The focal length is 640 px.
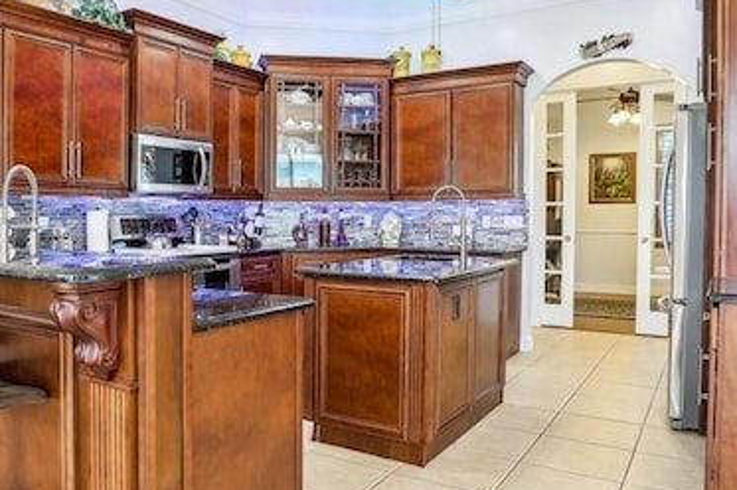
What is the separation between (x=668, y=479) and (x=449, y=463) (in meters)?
1.00

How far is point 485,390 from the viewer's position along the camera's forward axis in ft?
13.1

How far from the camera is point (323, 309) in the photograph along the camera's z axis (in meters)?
3.42

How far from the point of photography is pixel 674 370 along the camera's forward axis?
404 centimetres

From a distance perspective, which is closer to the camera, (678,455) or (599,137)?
(678,455)

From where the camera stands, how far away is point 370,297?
328cm

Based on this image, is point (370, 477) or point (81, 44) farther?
point (81, 44)

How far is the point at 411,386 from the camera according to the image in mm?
3231

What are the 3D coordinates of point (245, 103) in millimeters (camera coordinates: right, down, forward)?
(-1088, -1245, 5435)

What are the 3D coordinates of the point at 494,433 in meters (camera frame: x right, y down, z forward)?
(0.69, 1.06, 3.78)

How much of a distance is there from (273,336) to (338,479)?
1.31 meters

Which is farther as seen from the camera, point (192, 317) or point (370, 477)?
point (370, 477)

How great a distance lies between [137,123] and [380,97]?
2.43 meters

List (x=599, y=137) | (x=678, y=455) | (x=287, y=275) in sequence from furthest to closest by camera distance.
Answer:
(x=599, y=137)
(x=287, y=275)
(x=678, y=455)

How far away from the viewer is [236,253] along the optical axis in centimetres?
469

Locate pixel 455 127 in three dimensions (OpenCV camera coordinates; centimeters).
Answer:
(73, -103, 564)

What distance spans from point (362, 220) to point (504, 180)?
1457 millimetres

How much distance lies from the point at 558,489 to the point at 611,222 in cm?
654

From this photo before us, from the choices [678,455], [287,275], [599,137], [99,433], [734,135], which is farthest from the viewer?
[599,137]

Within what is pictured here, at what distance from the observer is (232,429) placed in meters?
1.89

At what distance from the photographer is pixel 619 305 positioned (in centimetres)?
847

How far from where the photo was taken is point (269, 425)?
6.73 ft

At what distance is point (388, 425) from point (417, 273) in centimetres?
78
